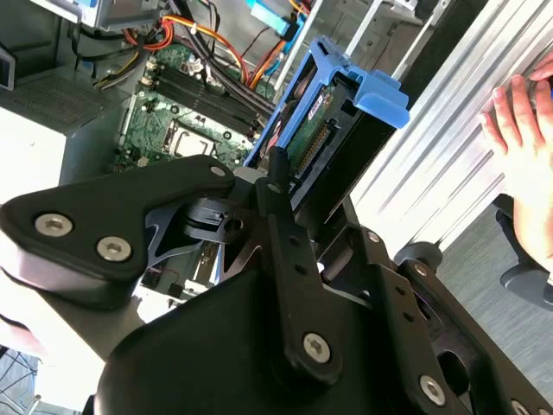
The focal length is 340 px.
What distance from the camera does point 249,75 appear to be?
362 mm

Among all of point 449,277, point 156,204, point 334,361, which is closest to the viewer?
point 334,361

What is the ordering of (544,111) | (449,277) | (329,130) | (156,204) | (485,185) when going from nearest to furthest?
(156,204) → (329,130) → (544,111) → (485,185) → (449,277)

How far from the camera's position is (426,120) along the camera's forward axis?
0.449 meters

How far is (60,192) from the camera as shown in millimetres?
74

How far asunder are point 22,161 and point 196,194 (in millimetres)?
326

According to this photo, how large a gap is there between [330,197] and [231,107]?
0.327 m

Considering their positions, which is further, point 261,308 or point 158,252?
point 158,252

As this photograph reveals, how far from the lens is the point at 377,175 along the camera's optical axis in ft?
1.621

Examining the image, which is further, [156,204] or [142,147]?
[142,147]

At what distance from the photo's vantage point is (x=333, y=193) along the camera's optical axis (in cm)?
13.6

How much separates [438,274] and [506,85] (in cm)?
147.1

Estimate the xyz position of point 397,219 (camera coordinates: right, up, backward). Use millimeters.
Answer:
(191, -21, -532)

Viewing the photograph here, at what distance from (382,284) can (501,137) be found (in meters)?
0.450

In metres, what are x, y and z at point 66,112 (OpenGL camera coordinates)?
(-0.213, 0.094, -0.345)

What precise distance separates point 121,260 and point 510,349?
2509mm

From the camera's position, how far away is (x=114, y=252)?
2.68 inches

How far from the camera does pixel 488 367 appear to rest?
8.8 cm

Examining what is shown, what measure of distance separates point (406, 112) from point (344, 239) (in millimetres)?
50

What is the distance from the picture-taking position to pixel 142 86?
42.6cm

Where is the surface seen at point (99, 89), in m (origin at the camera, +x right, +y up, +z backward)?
(-0.217, 0.143, -0.418)

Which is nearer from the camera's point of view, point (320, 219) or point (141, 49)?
point (320, 219)

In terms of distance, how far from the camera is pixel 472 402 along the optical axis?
8.6cm
